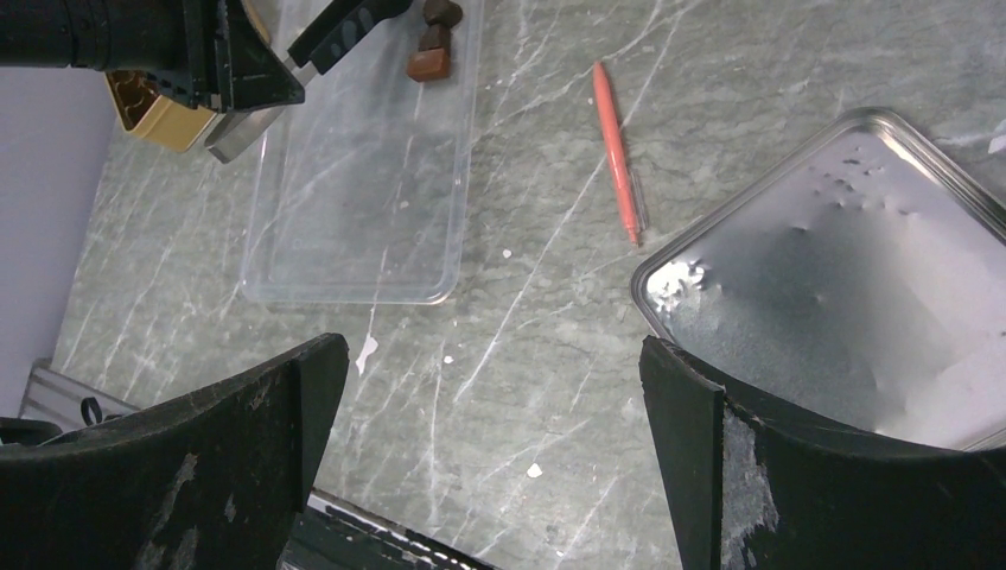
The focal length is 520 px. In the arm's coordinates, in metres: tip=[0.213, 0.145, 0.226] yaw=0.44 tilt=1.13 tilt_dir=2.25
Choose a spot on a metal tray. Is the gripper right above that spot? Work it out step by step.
Metal tray: pixel (826, 287)
Spot straight below the gripper: (651, 370)
Error right in the picture ≈ 0.105 m
Error up in the picture ≈ 0.045 m
Picture right, in the arm's axes = (cos(yaw), sin(yaw)) = (cos(0.44), sin(0.44)) = (0.905, 0.426)
Picture up, in the arm's axes = (-sin(yaw), cos(yaw)) = (-0.426, 0.905)
Move = error right × picture right + error up × picture up = 0.105 × (0.905, 0.426) + 0.045 × (-0.426, 0.905) = (0.076, 0.085) m
New position = tip + move = (0.213, 0.145) + (0.076, 0.085) = (0.289, 0.230) m
Distance to move = √(0.076² + 0.085²) = 0.114 m
Lined up (within 0.02 m)? 0.114 ≥ 0.02, so no
